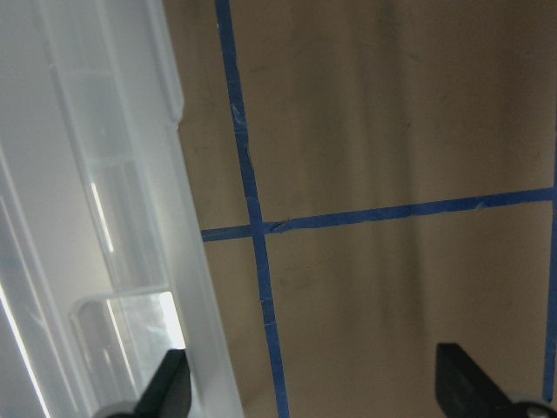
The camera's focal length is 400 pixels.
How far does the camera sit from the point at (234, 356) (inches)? Depth: 13.8in.
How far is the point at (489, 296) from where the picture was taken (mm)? Depth: 334mm.
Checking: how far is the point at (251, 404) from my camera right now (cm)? Somewhere near 36.3cm.
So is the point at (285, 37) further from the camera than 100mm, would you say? Yes
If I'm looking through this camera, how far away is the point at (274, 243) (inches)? The camera is 12.7in from the point at (274, 243).
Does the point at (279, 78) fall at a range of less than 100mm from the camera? No
